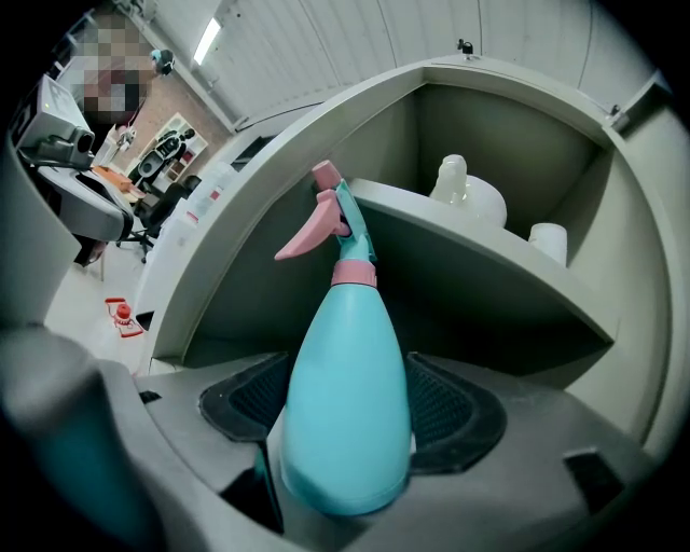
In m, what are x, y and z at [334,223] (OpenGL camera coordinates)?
(-0.007, 0.030, -0.093)

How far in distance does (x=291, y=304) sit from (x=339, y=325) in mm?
114

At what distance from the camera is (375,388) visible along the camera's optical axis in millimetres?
63

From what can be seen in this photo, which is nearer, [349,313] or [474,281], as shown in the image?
[349,313]

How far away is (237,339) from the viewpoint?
12.8cm

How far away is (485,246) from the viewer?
0.269 ft

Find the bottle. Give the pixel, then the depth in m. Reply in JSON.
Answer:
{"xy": [348, 399], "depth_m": 0.059}

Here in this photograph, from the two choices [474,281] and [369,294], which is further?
[474,281]

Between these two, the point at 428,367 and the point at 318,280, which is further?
the point at 318,280

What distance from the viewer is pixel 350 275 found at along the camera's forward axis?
3.84 inches

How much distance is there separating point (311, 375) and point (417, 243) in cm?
12.4

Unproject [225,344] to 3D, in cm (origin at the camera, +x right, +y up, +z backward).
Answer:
(-10.7, -6.1, -11.8)

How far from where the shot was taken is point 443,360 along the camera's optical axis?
0.07m

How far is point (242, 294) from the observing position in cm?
11.9

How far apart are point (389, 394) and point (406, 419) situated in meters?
0.02

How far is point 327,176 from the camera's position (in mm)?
92

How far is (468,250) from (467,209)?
0.05m

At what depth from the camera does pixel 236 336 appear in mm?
127
